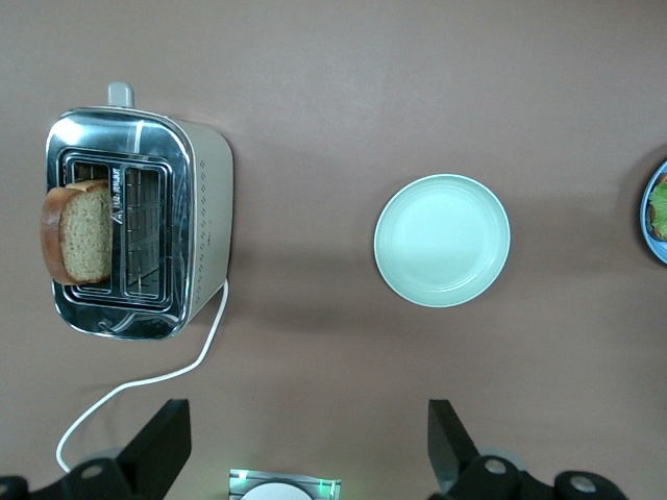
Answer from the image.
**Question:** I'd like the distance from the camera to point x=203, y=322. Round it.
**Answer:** About 64 cm.

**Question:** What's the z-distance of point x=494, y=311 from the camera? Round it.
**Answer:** About 64 cm.

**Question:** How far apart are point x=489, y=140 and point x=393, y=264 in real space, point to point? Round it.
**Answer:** About 23 cm.

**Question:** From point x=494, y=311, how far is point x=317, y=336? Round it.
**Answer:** About 28 cm.

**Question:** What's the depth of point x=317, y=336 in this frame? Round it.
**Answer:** About 65 cm.

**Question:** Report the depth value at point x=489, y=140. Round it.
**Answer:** About 58 cm.

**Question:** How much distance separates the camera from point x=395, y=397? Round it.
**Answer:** About 67 cm.

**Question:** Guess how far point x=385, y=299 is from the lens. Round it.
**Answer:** About 63 cm.

